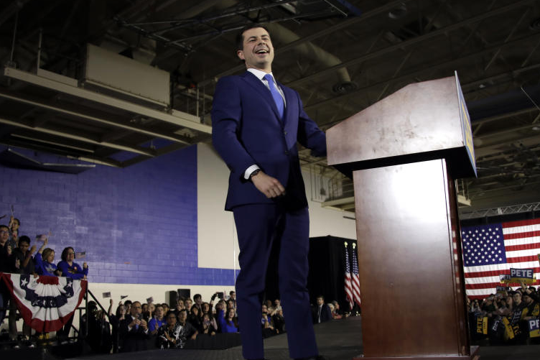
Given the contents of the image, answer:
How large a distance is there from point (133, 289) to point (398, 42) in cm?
678

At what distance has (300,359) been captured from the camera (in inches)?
65.4

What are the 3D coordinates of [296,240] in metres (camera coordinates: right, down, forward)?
(0.09, 0.21, 1.77)

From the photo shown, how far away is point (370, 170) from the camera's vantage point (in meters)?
1.52

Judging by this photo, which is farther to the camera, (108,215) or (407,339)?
(108,215)

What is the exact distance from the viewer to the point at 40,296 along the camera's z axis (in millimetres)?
5178

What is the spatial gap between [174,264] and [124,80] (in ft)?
15.3

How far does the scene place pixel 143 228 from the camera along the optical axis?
10510 millimetres

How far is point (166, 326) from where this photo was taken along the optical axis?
7386 millimetres

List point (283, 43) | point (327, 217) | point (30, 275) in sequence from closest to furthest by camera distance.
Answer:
1. point (30, 275)
2. point (283, 43)
3. point (327, 217)

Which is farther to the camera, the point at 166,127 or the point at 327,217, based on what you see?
the point at 327,217

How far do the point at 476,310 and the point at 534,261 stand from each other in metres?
6.74

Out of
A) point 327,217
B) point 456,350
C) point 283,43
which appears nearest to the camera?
point 456,350

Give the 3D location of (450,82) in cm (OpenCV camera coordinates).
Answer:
(50, -27, 140)

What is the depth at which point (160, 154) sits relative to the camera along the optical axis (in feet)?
32.1

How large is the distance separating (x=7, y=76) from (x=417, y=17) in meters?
6.79

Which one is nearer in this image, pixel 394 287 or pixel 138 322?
pixel 394 287

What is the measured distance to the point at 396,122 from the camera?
4.70 ft

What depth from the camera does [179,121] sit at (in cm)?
843

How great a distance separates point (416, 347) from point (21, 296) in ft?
15.3

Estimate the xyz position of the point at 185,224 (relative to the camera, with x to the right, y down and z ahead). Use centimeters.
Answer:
(-192, 101, 1146)

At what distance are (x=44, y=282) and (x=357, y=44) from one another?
7.26 m

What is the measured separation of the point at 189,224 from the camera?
11544mm
